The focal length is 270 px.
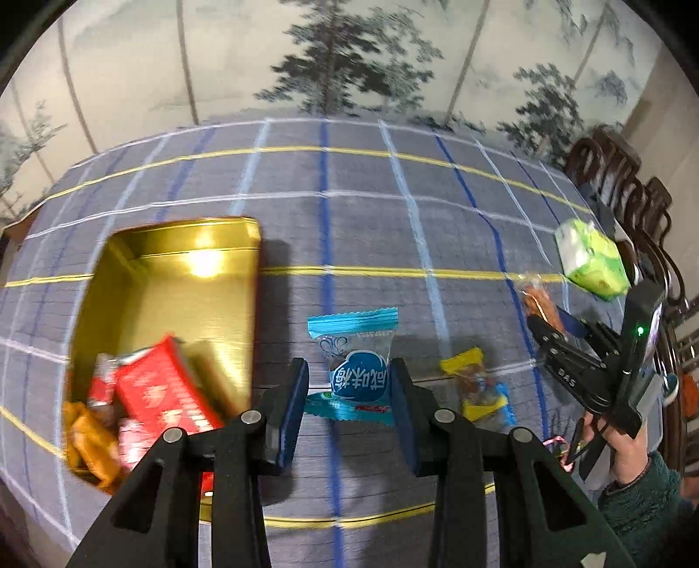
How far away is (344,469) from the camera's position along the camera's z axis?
0.171m

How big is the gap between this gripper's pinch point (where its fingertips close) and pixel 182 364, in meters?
0.116

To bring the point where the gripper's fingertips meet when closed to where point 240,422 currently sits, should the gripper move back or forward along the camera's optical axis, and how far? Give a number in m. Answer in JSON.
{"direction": "back", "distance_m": 0.059}

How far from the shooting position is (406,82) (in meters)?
0.691

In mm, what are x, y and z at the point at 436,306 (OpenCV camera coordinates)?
(84, 9, 247)

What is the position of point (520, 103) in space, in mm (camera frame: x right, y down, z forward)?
(693, -782, 705)

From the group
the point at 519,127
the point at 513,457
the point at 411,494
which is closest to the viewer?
the point at 513,457

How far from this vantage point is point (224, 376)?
0.637ft

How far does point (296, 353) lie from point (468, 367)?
142 millimetres

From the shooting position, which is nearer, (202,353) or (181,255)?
(202,353)

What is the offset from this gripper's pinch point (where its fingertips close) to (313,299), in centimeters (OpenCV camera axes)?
(-3.1, -3.3, 10.4)

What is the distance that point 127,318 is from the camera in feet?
0.661

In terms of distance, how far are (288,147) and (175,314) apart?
28.0 centimetres

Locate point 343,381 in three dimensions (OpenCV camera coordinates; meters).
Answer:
(-0.002, 0.035, 0.109)

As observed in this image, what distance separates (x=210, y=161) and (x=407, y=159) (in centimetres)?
29.4

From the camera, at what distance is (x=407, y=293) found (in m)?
0.250

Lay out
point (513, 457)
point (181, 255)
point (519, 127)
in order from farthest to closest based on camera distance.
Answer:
point (519, 127) → point (181, 255) → point (513, 457)

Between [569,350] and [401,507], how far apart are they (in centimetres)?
19.9

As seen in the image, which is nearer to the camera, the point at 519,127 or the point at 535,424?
the point at 535,424

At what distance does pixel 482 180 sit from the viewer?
37.0 cm

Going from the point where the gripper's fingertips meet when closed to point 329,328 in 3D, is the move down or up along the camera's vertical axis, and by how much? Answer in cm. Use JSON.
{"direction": "up", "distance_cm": 2.1}

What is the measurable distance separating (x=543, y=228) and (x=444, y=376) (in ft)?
1.037

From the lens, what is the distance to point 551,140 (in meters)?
0.814

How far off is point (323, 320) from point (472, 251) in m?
0.236

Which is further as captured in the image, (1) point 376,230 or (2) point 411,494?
(1) point 376,230

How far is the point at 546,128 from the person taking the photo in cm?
77.0

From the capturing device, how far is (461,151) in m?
0.407
